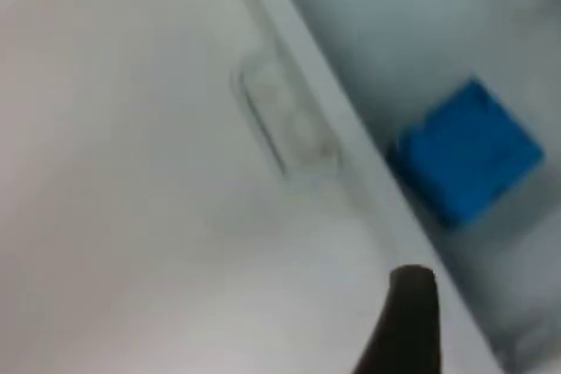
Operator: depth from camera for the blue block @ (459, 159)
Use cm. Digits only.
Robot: 31.5
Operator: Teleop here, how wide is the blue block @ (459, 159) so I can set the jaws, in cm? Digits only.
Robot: 5.5
